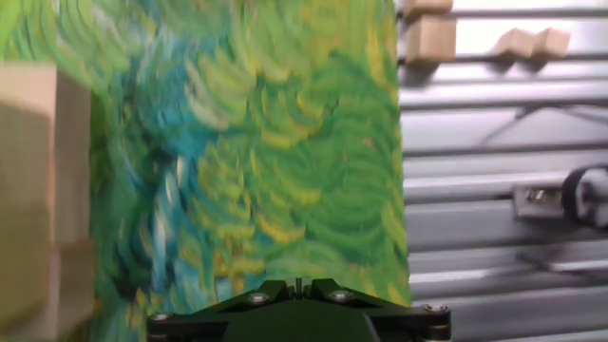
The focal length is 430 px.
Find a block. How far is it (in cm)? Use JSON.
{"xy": [431, 32], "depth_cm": 33.3}
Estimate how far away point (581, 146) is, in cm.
37.4
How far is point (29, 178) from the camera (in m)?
0.244
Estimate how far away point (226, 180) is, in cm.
33.5
